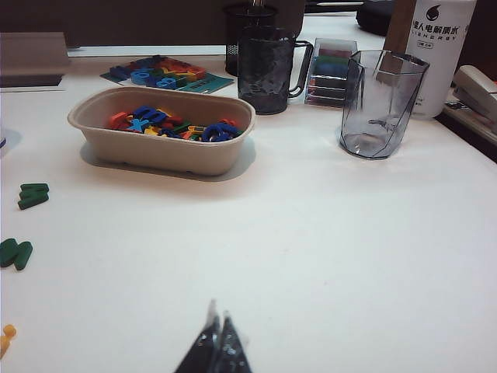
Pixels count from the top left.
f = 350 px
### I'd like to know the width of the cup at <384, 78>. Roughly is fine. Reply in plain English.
My estimate is 71mm.

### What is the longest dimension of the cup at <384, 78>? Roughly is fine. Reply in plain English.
122mm end to end.

